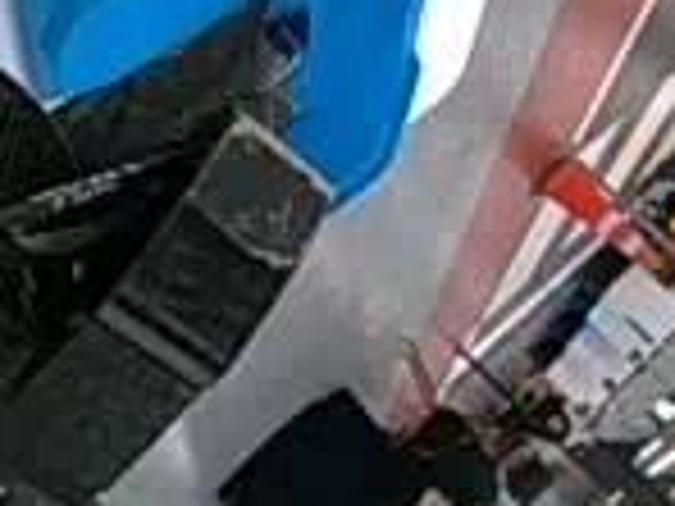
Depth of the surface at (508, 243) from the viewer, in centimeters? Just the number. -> 537.4
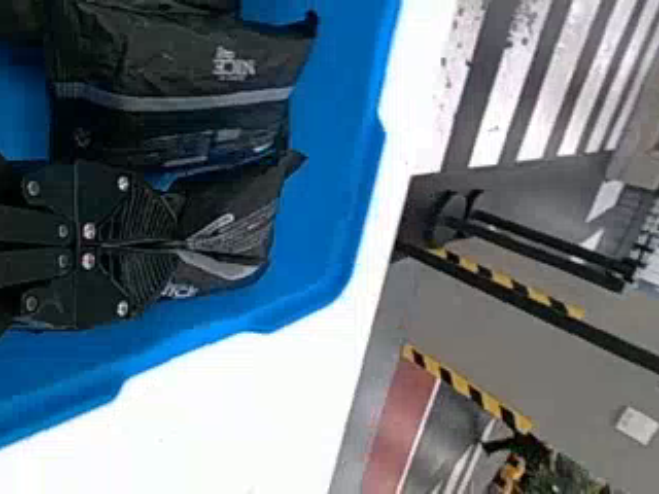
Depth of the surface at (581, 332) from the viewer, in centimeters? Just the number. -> 137.0
